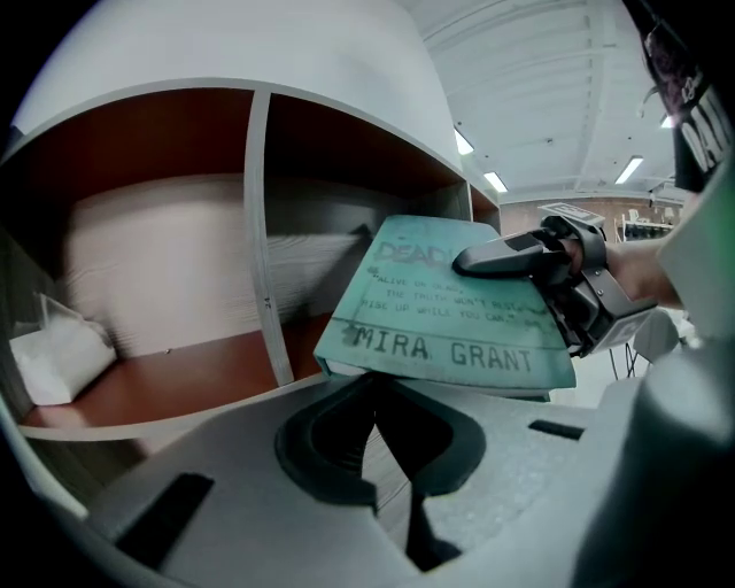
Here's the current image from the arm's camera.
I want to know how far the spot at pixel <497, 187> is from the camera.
288.0cm

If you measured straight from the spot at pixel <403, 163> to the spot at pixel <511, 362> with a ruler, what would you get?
24.7cm

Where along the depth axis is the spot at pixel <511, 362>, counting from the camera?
7.9cm

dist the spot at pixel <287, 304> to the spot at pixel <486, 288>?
22.6cm

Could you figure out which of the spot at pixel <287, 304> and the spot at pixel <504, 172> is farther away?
the spot at pixel <504, 172>

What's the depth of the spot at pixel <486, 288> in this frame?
12.4cm

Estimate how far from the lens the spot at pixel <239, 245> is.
17.5cm

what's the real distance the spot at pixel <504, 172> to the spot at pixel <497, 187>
41.5cm

